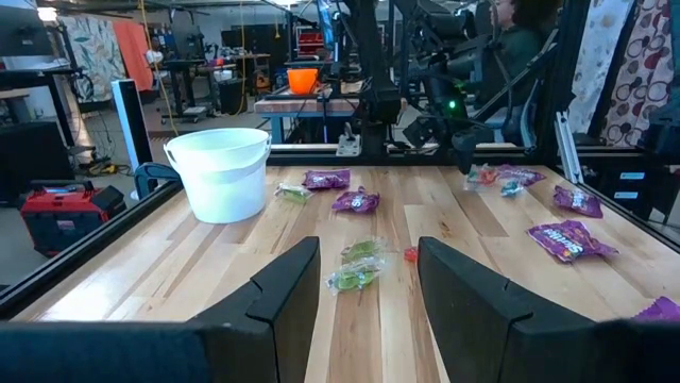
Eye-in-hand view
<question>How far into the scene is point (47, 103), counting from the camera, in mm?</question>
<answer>Roughly 3013 mm.</answer>
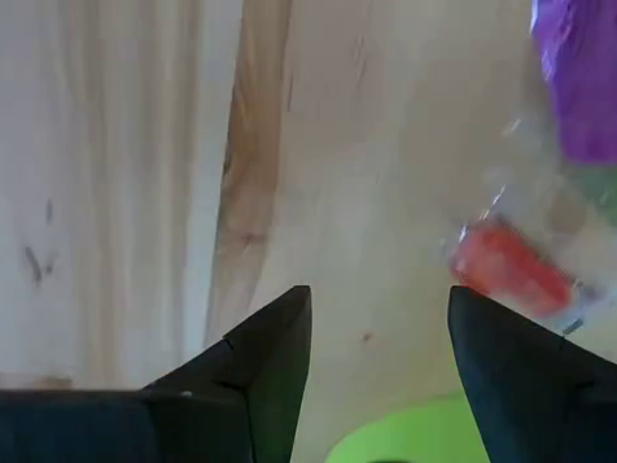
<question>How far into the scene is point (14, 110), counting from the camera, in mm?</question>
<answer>Roughly 108 mm.</answer>
